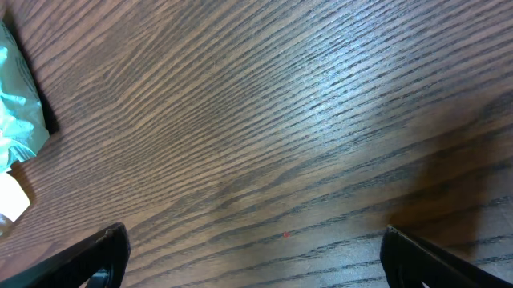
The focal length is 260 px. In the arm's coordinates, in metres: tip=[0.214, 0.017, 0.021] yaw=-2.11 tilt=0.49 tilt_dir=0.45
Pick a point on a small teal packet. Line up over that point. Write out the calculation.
Small teal packet: at (24, 132)
Spot straight below the gripper: (281, 206)
Offset right in the image: about -0.181 m
Offset up in the image: about 0.027 m
Image right, in the arm's axes = (cos(yaw), sin(yaw)) = (cos(-2.11), sin(-2.11)) = (-0.513, -0.858)
Image up, in the arm's axes = (-sin(yaw), cos(yaw)) = (0.858, -0.513)
Move = offset right * image right + offset up * image up = -0.181 * (-0.513, -0.858) + 0.027 * (0.858, -0.513) = (0.116, 0.141) m
New position = tip + move = (0.214, 0.017) + (0.116, 0.141) = (0.330, 0.158) m
Distance to move = sqrt(0.116^2 + 0.141^2) = 0.183 m
Already lined up (within 0.02 m)? 0.183 >= 0.02, so no
